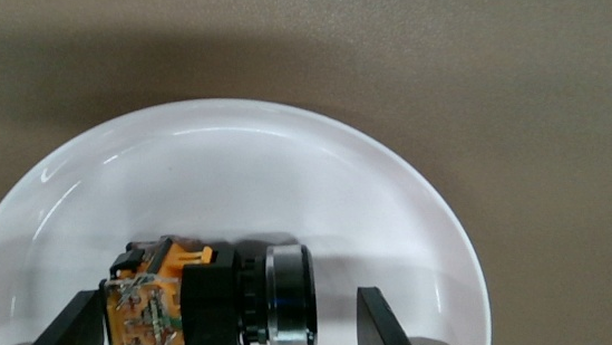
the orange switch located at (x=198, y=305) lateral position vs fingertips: 0.3 inches to the left
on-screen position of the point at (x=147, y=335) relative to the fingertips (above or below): below
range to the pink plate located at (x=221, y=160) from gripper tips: 2.2 inches
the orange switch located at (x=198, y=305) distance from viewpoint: 5.3 inches
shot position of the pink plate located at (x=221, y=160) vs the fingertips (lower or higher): higher
